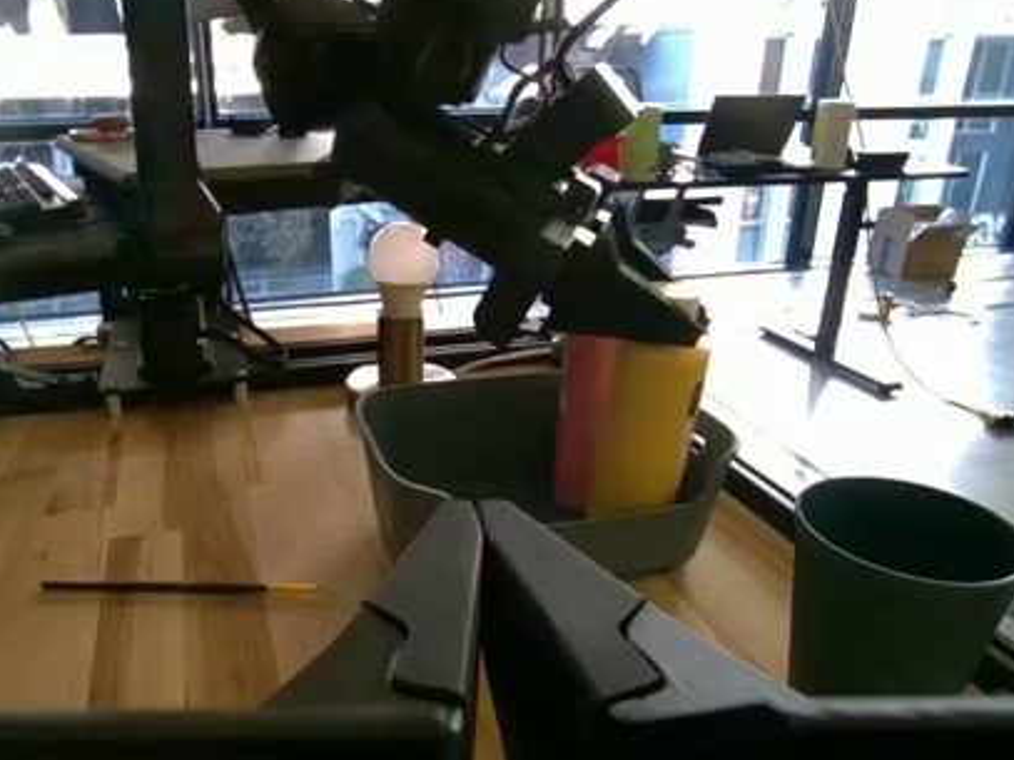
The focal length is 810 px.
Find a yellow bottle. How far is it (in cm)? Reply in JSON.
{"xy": [651, 422], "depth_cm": 43.0}
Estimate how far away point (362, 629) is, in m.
0.070
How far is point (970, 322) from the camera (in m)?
3.596
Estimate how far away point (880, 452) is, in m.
2.438
